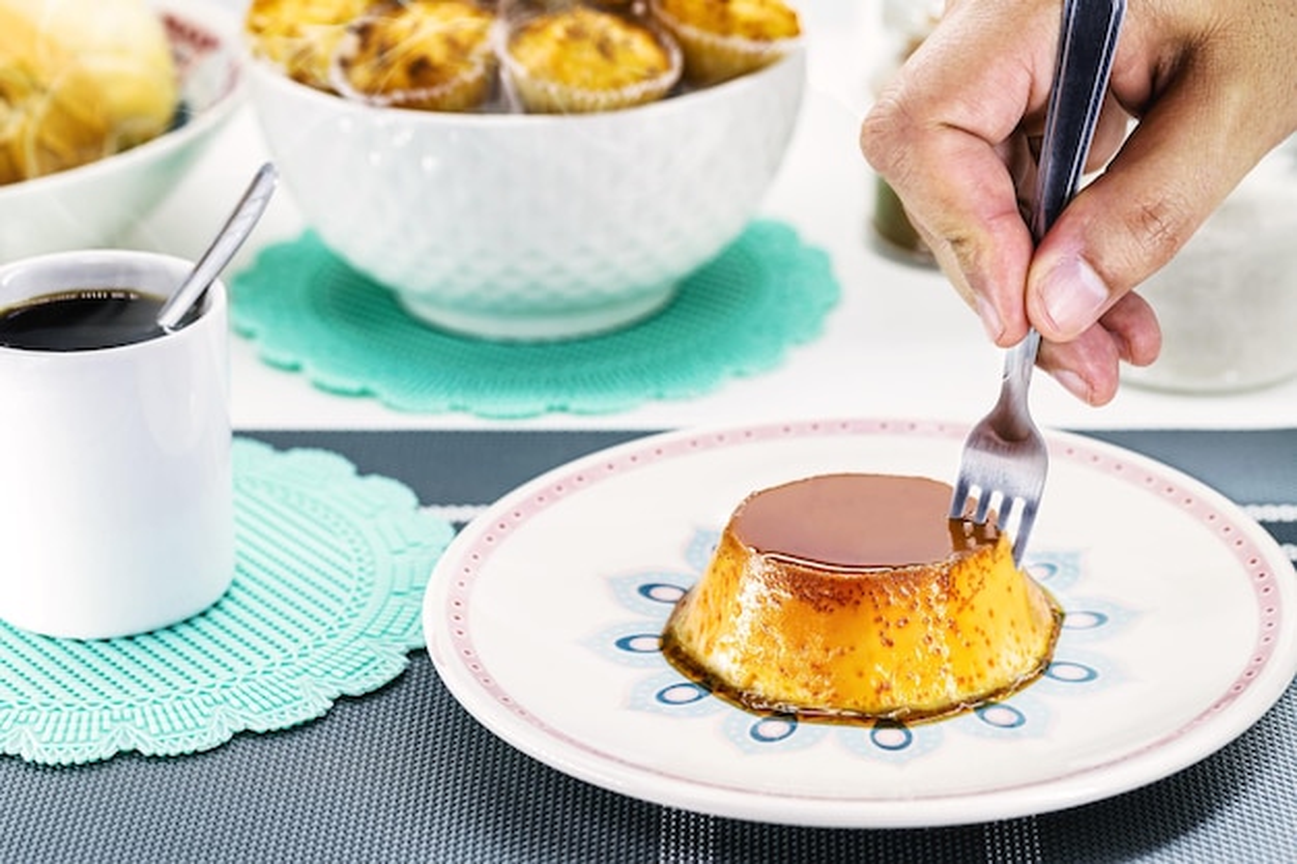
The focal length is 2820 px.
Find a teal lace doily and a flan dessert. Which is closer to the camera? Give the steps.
Teal lace doily: pixel (533, 376), depth: about 87.9 cm
Flan dessert: pixel (860, 603), depth: about 67.5 cm
Comparison: 67.5 < 87.9
Closer to the camera: flan dessert
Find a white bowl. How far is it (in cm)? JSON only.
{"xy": [531, 197], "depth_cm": 85.8}
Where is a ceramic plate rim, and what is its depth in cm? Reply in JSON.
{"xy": [871, 811], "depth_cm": 59.9}
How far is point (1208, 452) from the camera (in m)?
0.809
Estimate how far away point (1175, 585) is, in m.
0.703
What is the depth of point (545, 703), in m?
0.659
